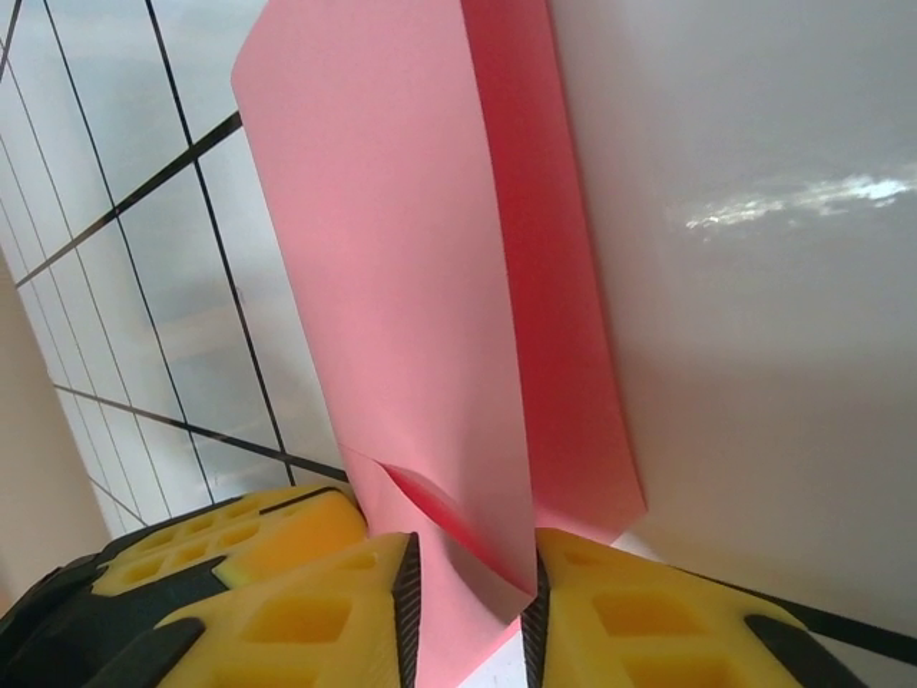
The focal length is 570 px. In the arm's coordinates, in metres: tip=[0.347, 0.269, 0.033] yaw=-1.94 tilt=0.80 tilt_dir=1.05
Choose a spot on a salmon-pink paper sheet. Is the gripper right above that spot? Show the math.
Salmon-pink paper sheet: pixel (406, 121)
Going straight down, the gripper lands at: (492, 543)
Gap right in the image ≈ -0.020 m
Gap up in the image ≈ 0.068 m
Image right, in the arm's axes = (cos(yaw), sin(yaw)) = (cos(-1.94), sin(-1.94)) = (-0.361, -0.933)
Image up, in the arm's axes = (-sin(yaw), cos(yaw)) = (0.933, -0.361)
Move = gap right × image right + gap up × image up = -0.020 × (-0.361, -0.933) + 0.068 × (0.933, -0.361) = (0.071, -0.006) m
Target = tip + move = (0.347, 0.269) + (0.071, -0.006) = (0.418, 0.263) m
Length of the move = √(0.071² + (-0.006)²) = 0.071 m
Lined up (within 0.02 m)? 0.071 ≥ 0.02, so no
